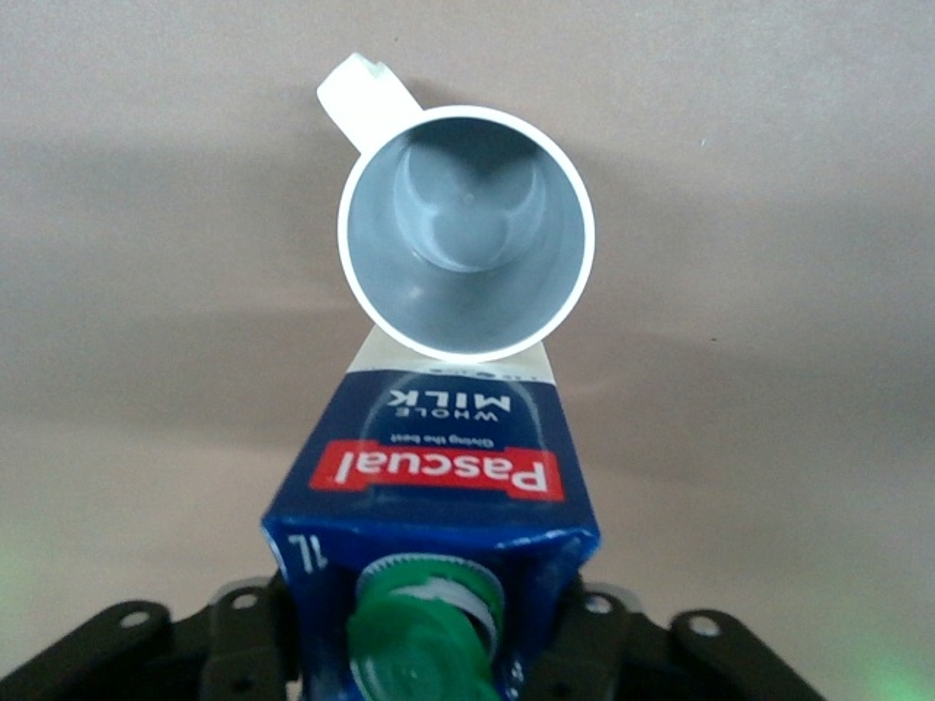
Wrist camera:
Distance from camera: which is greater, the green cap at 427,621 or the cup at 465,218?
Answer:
The cup
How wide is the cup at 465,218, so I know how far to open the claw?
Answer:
8.1cm
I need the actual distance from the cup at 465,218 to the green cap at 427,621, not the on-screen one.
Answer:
20.7cm
